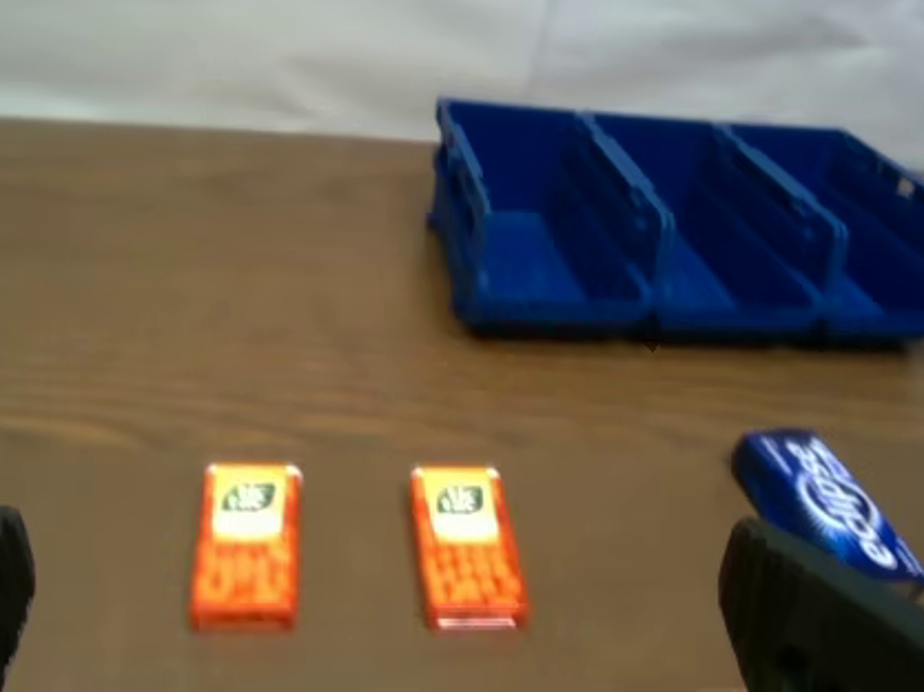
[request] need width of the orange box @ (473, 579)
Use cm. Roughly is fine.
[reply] Just about 4 centimetres.
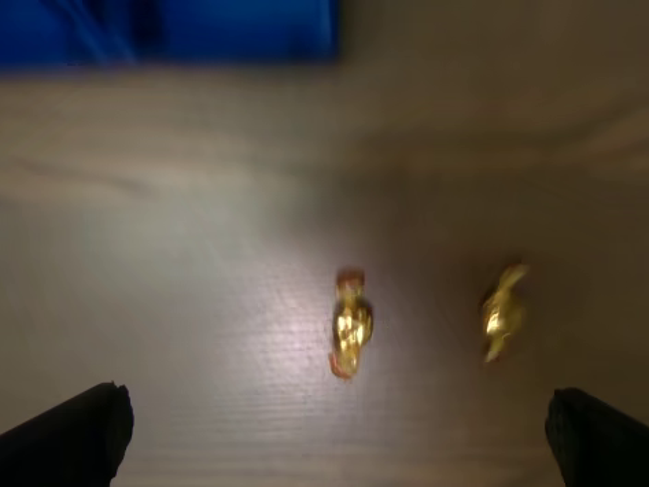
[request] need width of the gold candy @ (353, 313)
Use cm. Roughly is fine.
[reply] Just about 2 centimetres.
